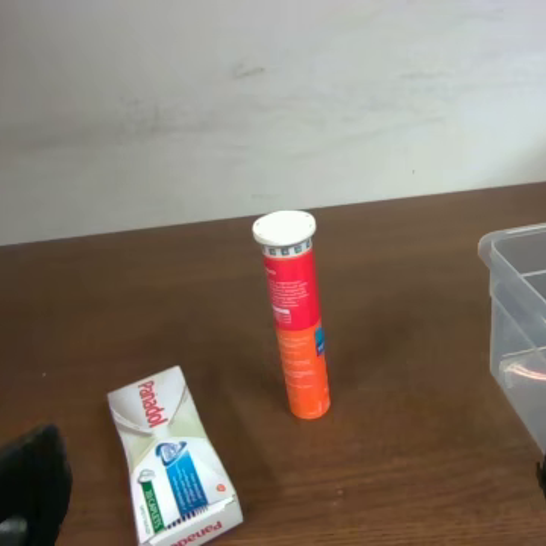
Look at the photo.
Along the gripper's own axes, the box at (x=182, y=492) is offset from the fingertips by 6 centimetres left, 14 centimetres down and 10 centimetres forward.
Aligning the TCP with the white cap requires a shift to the left.
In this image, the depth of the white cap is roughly 27 centimetres.
